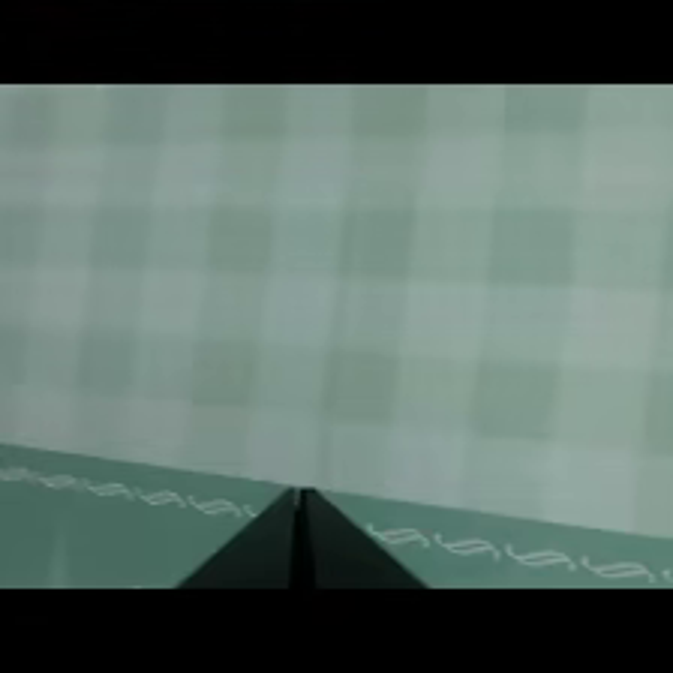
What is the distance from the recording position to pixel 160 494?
0.404m

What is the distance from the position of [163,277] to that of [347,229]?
11.1 centimetres

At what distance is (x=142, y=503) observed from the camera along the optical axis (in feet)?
1.336

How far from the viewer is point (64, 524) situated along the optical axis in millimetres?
424

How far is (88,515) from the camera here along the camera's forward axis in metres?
0.418

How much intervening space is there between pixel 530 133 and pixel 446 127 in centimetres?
4.1

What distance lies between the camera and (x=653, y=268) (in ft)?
1.061

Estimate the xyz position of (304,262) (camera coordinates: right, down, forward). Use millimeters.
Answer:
(7, -61, 375)

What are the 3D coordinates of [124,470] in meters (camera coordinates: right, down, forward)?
(-0.100, 0.058, 0.411)

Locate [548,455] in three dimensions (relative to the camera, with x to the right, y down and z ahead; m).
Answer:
(0.126, 0.040, 0.340)

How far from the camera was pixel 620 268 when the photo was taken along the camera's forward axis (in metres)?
0.328

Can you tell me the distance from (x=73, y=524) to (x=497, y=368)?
0.873 feet

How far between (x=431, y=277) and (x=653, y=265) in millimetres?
102

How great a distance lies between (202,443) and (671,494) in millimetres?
240

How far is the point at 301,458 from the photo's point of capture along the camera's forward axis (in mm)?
378

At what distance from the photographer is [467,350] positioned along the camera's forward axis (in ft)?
1.148

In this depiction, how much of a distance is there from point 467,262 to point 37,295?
25.9 cm

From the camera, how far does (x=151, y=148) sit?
1.324ft
